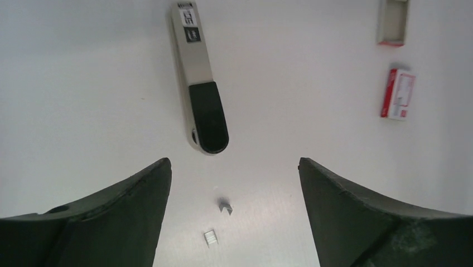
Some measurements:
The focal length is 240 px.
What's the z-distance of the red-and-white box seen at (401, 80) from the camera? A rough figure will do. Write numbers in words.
Thirteen inches
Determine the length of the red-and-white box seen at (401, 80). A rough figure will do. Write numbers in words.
Three inches
